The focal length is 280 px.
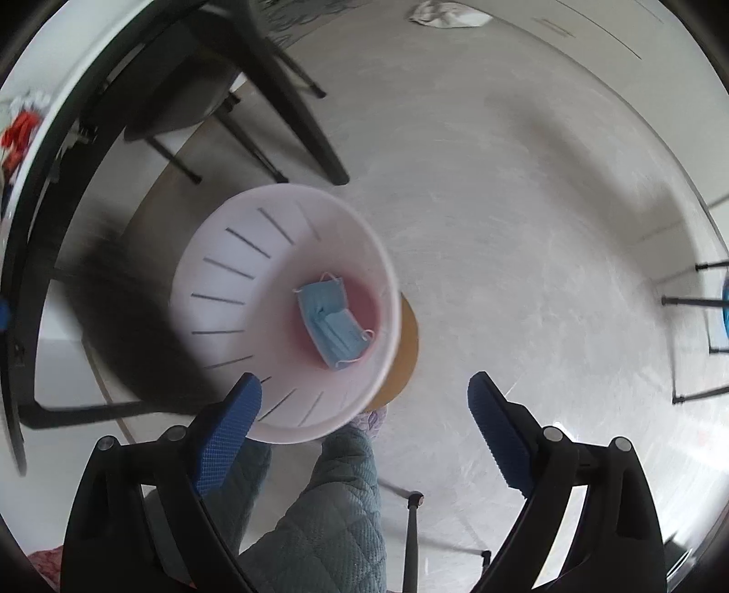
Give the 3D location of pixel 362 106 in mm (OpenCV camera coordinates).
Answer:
(-6, -684, 820)

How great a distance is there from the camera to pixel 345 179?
2.551ft

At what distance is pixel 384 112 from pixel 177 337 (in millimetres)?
917

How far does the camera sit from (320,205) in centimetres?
26.6

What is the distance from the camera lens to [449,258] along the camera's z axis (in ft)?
2.408

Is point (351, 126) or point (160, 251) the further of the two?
point (160, 251)

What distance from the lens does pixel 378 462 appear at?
715 millimetres

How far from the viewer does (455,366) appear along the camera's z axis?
2.321 feet

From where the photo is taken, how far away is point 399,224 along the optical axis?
0.764m

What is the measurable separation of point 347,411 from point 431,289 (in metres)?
0.554

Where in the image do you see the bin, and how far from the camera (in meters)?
(227,255), 0.318 meters

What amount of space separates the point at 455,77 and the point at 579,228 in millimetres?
713

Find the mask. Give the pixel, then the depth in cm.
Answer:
[335,319], 44.1 cm

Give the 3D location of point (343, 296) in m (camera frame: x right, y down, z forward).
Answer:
(-0.034, -0.007, 0.444)

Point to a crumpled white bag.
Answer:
(449,16)

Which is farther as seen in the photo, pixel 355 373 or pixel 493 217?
pixel 493 217

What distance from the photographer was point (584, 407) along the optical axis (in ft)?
2.047

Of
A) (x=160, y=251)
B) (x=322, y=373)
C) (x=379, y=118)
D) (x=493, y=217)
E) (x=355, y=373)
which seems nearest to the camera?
(x=355, y=373)

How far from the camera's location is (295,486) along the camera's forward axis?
0.735 m

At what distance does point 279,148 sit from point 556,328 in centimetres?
106.2
